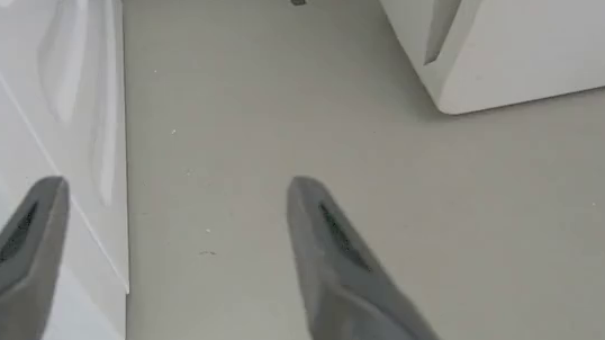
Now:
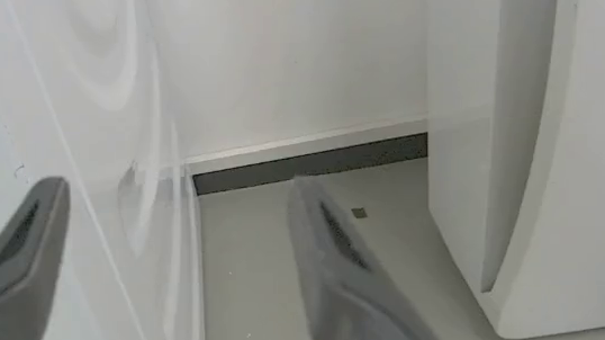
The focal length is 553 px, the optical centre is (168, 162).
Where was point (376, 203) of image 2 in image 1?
out of view
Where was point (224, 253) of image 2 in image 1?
[148, 53]
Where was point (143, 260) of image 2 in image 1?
[16, 14]
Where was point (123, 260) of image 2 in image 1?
out of view
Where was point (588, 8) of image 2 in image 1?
out of view
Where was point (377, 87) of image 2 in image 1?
out of view
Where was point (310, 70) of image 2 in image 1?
out of view
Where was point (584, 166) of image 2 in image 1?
out of view
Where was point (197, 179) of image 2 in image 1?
out of view
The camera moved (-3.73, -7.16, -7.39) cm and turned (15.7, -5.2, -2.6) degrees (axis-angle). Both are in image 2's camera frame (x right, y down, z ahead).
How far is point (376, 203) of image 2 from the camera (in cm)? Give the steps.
Same point in image 1: out of view, so can't triangulate
Depth by eye ≈ 77.5 cm
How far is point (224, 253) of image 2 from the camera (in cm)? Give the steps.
Same point in image 1: (148, 53)
Lens distortion: small
Corrected for the turn = (148, 53) rotated by (-15.7, 5.2, 2.6) degrees = (200, 206)
Shift in y = 206 − 253 = -47 px
Pixels from centre = 206 − 162 = 44 px
Depth = (focal length × move down − pixels from centre × move ahead) ÷ shift = (553 × (-7.16) − 44 × (-7.39)) ÷ (-47) = (-3959.48 − (-325.16)) ÷ (-47) = -3634.32 ÷ (-47) = 77.3 cm
